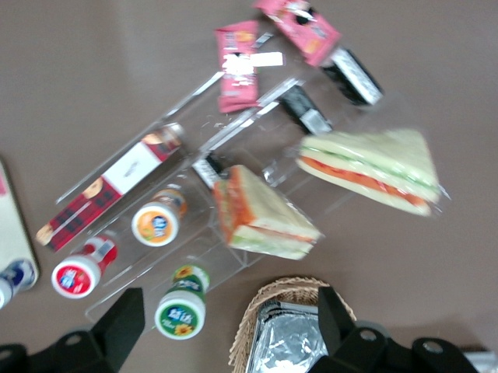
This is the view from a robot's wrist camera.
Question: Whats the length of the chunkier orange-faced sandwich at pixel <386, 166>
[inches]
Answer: Around 5.4in.

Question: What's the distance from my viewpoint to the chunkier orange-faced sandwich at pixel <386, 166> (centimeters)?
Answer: Around 30.1cm.

